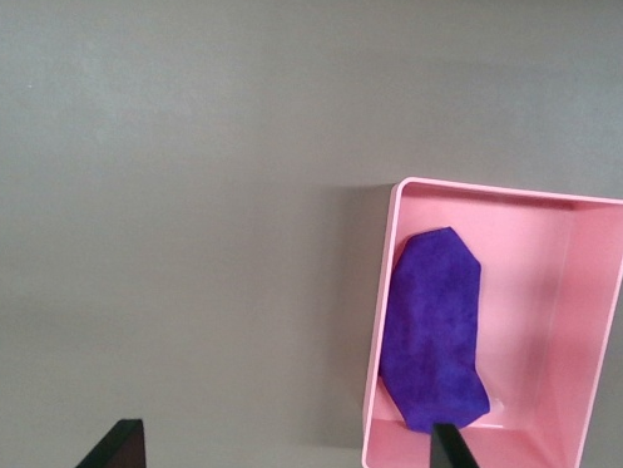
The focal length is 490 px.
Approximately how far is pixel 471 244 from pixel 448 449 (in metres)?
0.48

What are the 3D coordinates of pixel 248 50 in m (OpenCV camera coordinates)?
(-0.069, -0.202, 0.546)

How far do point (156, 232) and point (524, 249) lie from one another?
440 mm

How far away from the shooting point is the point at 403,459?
1.776 feet

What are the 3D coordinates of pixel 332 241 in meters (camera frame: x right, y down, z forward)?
(0.026, 0.009, 0.578)

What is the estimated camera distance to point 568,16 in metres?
0.54

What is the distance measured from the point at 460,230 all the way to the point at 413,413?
230mm

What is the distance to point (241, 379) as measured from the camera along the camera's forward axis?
0.61 metres

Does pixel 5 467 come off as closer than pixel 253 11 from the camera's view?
No

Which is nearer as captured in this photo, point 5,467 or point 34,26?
point 34,26

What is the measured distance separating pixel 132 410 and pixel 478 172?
1.711ft

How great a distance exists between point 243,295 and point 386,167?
0.23 meters

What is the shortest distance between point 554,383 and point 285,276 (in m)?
0.35

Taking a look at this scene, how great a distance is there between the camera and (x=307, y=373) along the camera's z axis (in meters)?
0.60

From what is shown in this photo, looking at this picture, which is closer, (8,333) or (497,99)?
(497,99)

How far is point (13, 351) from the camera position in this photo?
1.988ft

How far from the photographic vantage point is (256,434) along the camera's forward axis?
619mm

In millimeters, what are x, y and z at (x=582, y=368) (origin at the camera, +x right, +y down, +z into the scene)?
(303, 150, 524)

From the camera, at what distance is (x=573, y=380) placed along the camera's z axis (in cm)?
53.7

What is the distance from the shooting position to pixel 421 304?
1.868 feet

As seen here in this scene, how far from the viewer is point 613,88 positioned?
0.55 meters
